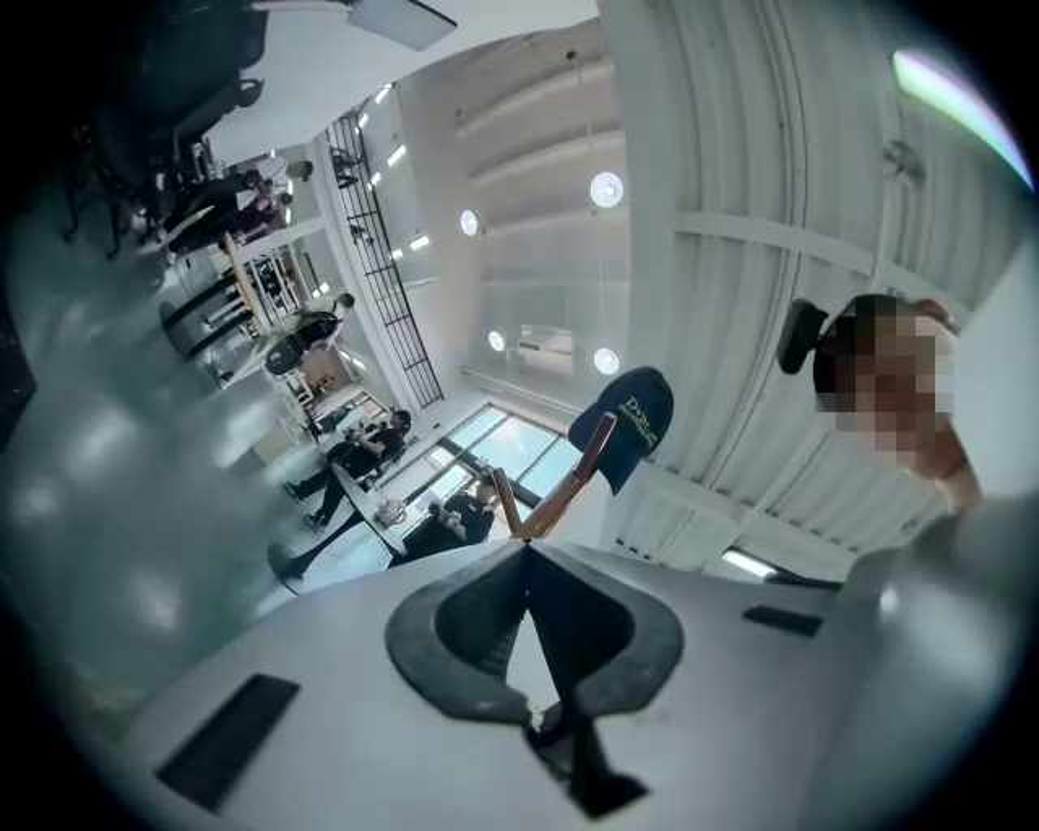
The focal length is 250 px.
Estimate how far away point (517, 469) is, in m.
5.45
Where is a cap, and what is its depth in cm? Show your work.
Position in the image: (637, 396)
Edges: (599, 396), (654, 449)
Span in the image = sqrt((654 - 599)**2 + (449 - 396)**2) = 76 px
Physical span ~ 12.6 cm
Distance = focal length * physical span / span in the image = 250 * 12.6 / 76 = 41.4 cm
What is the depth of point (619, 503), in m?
2.53
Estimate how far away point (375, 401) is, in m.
7.11
